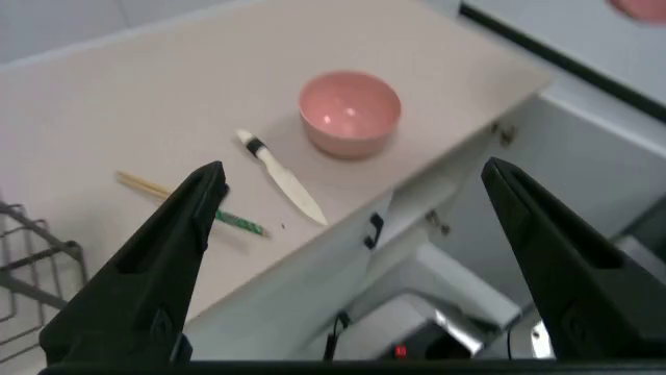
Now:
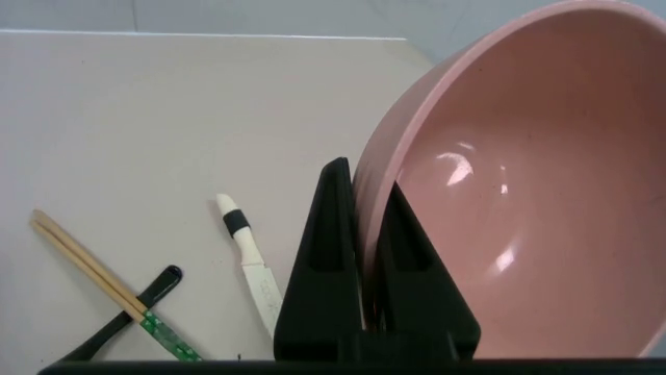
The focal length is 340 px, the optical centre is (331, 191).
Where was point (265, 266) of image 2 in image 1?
[285, 169]
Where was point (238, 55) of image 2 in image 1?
[217, 22]
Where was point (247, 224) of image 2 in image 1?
[262, 144]
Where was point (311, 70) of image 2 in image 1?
[282, 17]
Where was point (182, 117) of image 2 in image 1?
[190, 84]
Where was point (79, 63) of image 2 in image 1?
[97, 65]
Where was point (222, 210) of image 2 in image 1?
[242, 141]
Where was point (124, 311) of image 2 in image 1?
hidden
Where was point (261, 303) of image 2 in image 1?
[289, 192]
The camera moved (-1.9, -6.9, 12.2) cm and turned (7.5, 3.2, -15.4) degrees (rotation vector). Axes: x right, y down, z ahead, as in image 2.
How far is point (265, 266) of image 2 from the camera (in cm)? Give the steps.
Match in image 1: (285, 169)
Lens distortion: small
Without the rotation = (285, 169) rotated by (-7.5, -3.2, 15.4) degrees = (267, 199)
Shift in y = 199 - 266 = -67 px
Pixels from centre = 199 - 191 = 8 px
Depth = (focal length * move down - pixels from centre * move ahead) / shift = (340 * (-6.9) - 8 * 12.2) / (-67) = (-2346 - 97.6) / (-67) = -2443.6 / (-67) = 36.5 cm
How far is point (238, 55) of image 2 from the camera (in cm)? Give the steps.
Match in image 1: (217, 22)
Lens distortion: small
Without the rotation = (217, 22) rotated by (-7.5, -3.2, 15.4) degrees = (245, 47)
Shift in y = 47 - 55 = -8 px, too small to triangulate
Depth: about 64.1 cm
